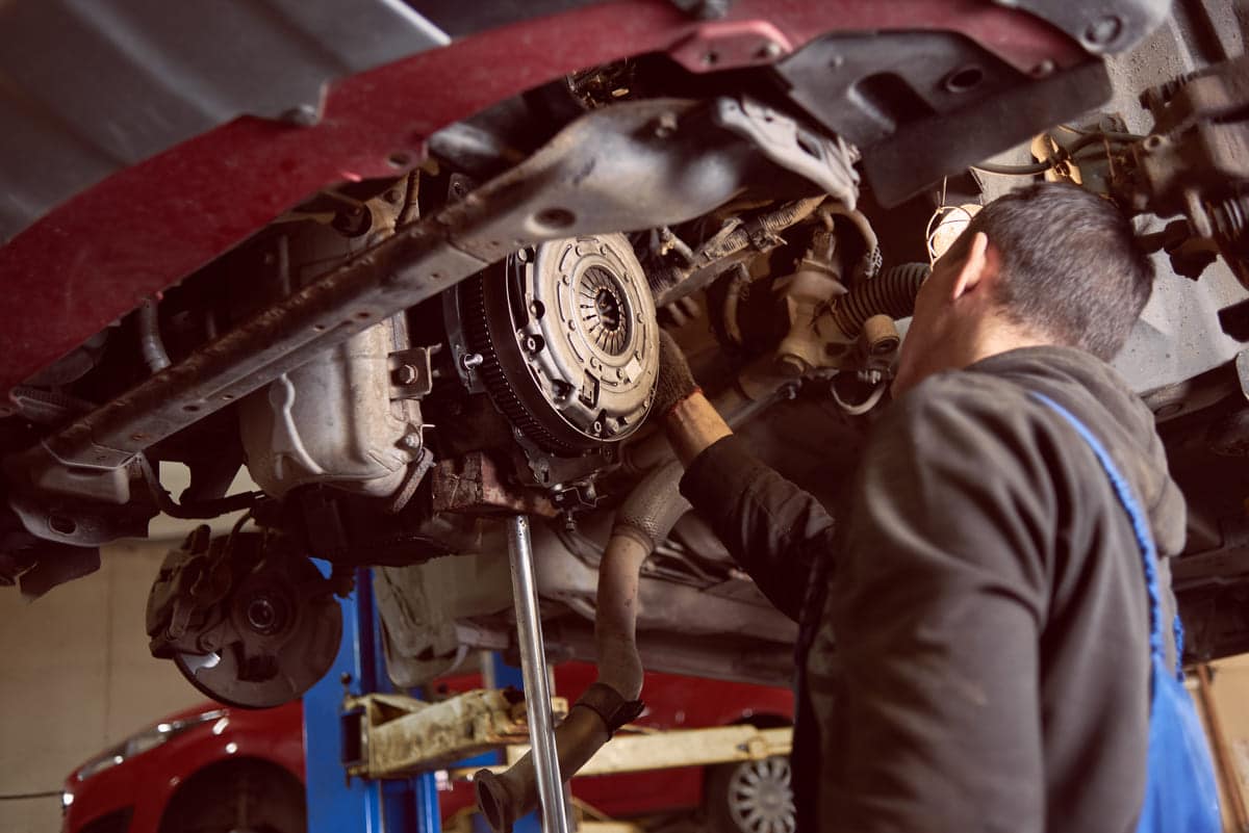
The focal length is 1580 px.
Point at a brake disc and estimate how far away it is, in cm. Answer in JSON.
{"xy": [246, 621], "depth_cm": 218.0}
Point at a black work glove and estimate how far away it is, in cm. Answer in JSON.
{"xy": [670, 378], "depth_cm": 204.5}
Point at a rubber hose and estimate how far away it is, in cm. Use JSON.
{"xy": [881, 296], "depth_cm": 209.9}
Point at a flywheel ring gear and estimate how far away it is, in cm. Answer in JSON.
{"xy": [567, 342], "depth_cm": 185.3}
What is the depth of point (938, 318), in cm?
165.9
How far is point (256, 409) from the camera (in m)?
1.789
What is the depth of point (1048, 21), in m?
1.414
